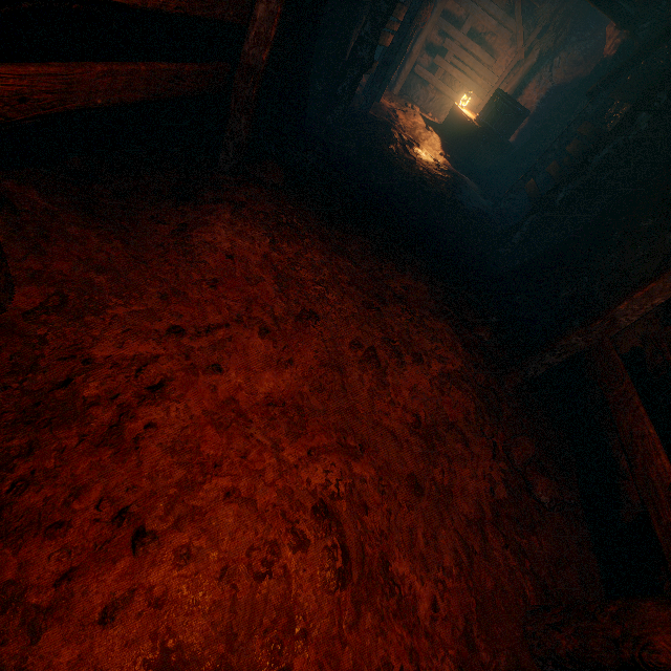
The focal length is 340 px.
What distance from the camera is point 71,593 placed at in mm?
1351

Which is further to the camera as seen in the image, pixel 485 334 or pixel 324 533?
pixel 485 334

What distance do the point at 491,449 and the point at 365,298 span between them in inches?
76.4

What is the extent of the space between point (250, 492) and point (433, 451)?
1699 mm

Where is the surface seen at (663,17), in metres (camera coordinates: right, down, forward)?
(5.77, -5.60, 5.91)

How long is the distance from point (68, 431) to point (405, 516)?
214 cm

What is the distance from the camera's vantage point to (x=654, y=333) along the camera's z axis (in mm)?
2967

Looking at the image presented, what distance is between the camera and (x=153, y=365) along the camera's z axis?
2.14 meters

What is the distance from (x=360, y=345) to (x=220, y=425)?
1526 millimetres

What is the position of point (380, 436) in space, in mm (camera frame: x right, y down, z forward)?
(365, 828, 2746)

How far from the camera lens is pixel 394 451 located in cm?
271

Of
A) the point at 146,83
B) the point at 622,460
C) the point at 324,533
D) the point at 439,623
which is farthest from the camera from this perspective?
the point at 622,460

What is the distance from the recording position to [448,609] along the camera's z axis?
7.11ft

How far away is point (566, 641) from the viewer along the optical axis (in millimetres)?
2010

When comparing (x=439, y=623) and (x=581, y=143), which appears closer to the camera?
(x=439, y=623)

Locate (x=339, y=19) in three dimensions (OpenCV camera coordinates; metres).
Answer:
(0.06, -4.93, 5.23)

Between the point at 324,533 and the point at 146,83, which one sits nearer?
the point at 324,533

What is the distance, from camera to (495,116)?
9.71 m

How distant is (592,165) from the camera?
541 centimetres

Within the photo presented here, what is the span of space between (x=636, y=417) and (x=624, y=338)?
1600 mm

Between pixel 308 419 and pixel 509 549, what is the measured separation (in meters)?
1.87

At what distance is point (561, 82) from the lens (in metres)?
11.3

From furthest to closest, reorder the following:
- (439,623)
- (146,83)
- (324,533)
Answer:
(146,83), (439,623), (324,533)
